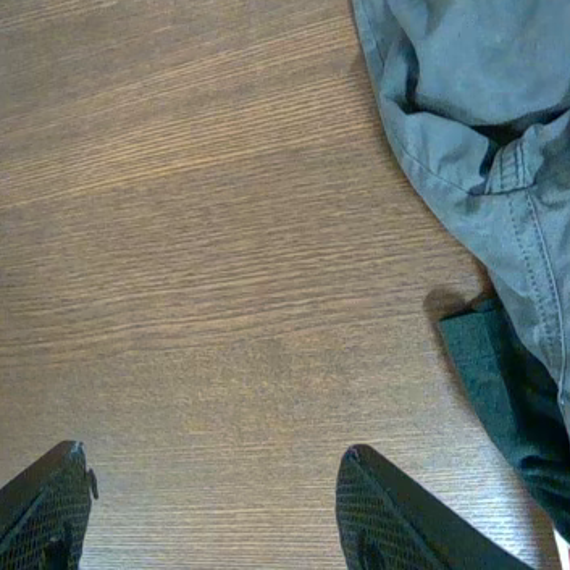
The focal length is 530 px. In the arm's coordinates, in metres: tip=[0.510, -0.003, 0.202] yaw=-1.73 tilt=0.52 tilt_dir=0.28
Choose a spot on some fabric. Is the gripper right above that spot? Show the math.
Fabric: at (551, 91)
Going straight down, the gripper lands at: (301, 353)
Gap right in the picture ≈ 0.116 m
Gap up in the picture ≈ 0.126 m
Picture right, in the arm's axes = (cos(yaw), sin(yaw)) = (cos(-1.73), sin(-1.73)) = (-0.159, -0.987)
Picture up, in the arm's axes = (-sin(yaw), cos(yaw)) = (0.987, -0.159)
Move = gap right · picture right + gap up · picture up = 0.116 · (-0.159, -0.987) + 0.126 · (0.987, -0.159) = (0.106, -0.135) m
New position = tip + move = (0.510, -0.003) + (0.106, -0.135) = (0.616, -0.138) m
Distance to move = √(0.106² + (-0.135)²) = 0.172 m
Lined up (within 0.02 m)? 0.172 ≥ 0.02, so no
